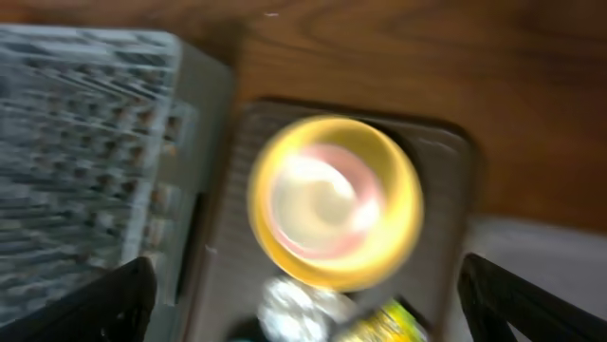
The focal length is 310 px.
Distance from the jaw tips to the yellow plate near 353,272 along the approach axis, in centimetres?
18.4 cm.

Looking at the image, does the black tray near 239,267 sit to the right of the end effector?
Nope.

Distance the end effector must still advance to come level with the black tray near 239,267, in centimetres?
22.9 cm.

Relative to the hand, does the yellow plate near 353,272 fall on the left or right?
Right.

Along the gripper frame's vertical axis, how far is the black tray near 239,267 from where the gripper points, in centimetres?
20.1 cm down.

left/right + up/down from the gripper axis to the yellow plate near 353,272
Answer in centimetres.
5.5 cm to the right and 16.6 cm down.

